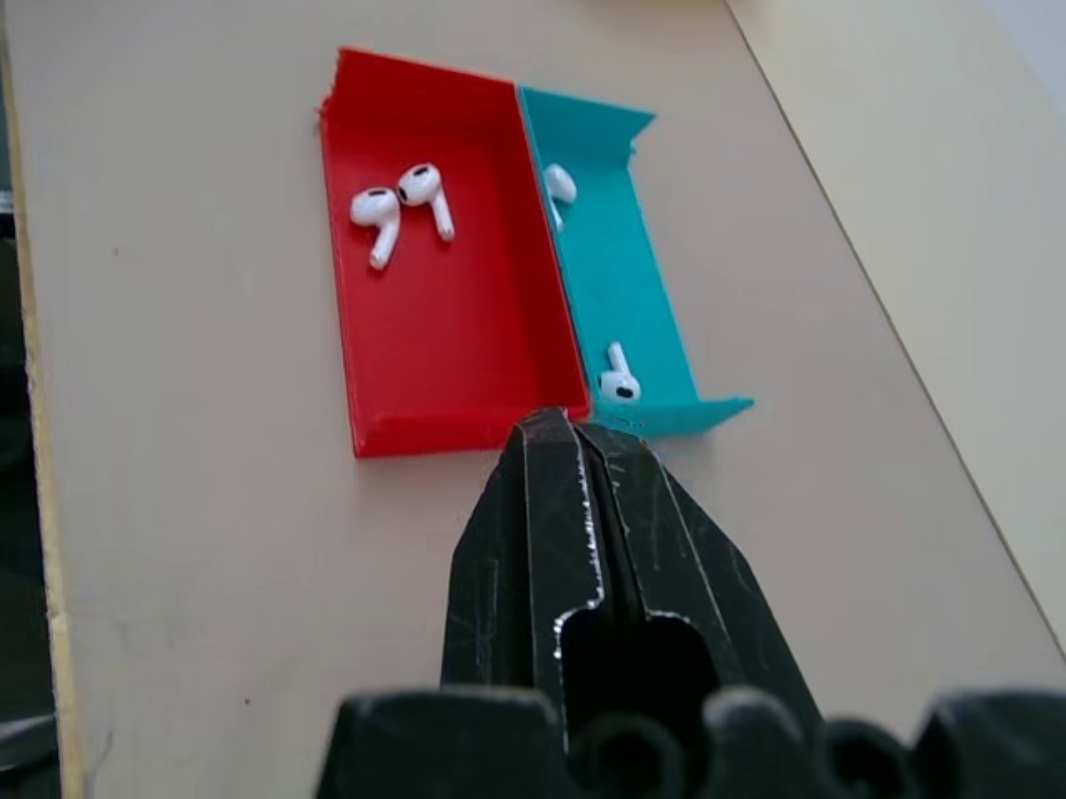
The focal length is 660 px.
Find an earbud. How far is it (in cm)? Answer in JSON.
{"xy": [420, 187], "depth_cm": 25.6}
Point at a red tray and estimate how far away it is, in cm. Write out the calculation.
Location: (457, 337)
Endpoints: (336, 258), (548, 234)
Span in the image = sqrt((548 - 336)**2 + (258 - 234)**2) = 213 px
Actual span ~ 8.1 cm
Depth = focal length * actual span / span in the image = 660 * 8.1 / 213 = 25.1 cm
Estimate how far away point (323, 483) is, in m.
0.21
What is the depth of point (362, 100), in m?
0.26
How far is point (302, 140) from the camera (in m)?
0.27
